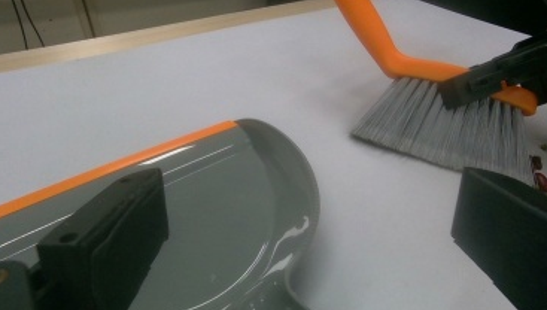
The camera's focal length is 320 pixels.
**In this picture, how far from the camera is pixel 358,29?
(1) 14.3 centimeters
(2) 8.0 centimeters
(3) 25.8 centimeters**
3

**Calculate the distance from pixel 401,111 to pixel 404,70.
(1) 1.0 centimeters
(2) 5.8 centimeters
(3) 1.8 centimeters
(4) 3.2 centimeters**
4

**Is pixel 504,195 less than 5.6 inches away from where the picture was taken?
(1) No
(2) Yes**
2

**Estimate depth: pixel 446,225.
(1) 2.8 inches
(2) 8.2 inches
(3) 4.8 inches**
2

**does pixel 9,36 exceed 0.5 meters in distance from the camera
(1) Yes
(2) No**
1

